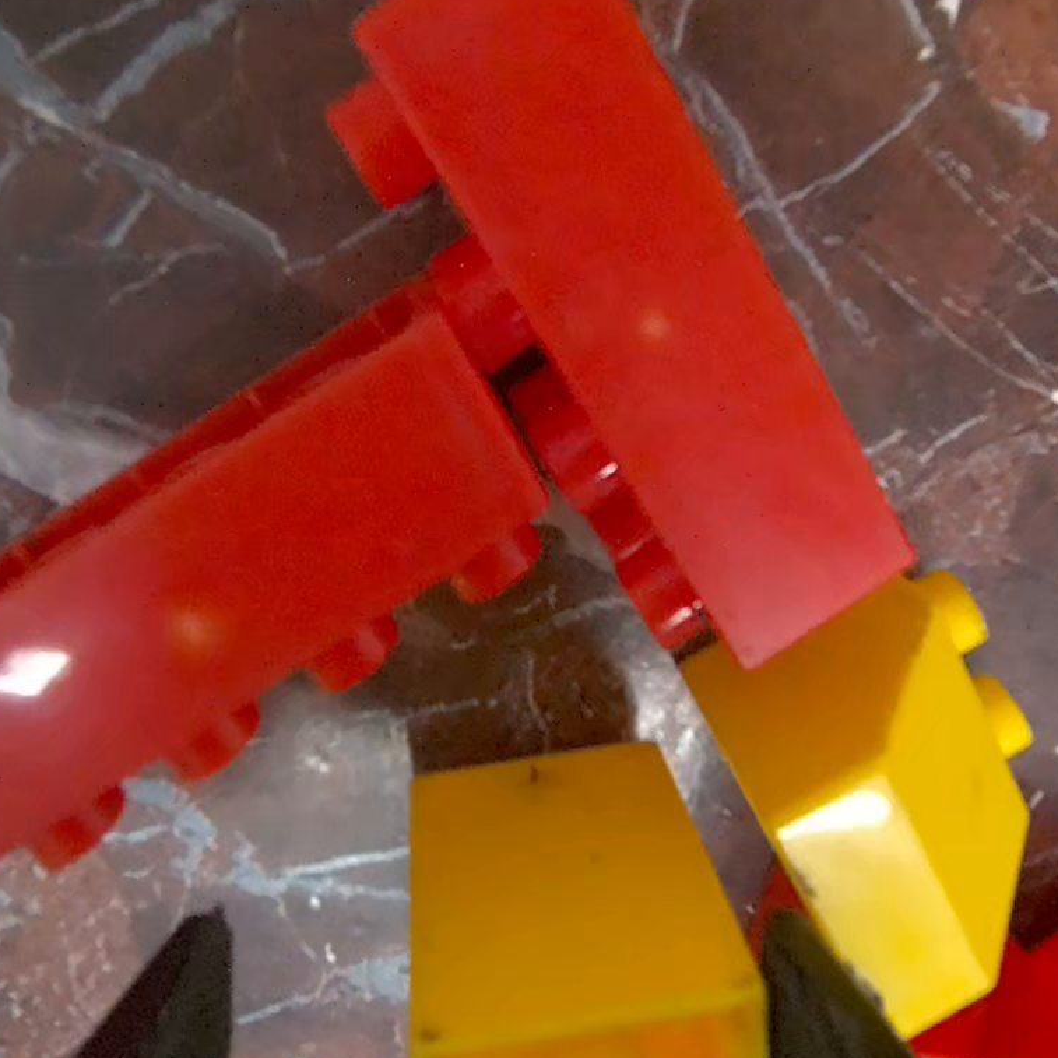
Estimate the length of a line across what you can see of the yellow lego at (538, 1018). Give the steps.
True size ≈ 3.2 cm
Edges: (411, 1025), (762, 1006)
Size in the image = √((762 − 411)² + (1025 − 1006)²) = 352 px
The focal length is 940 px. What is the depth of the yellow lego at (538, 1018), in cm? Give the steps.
Distance from the camera = focal length × true size / size in the image = 940 × 3.2 / 352 = 8.5 cm
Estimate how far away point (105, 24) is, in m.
0.098
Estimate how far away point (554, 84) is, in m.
0.074
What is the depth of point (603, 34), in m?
0.073
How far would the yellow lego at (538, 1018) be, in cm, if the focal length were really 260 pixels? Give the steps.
Distance from the camera = focal length × true size / size in the image = 260 × 3.2 / 352 = 2.4 cm
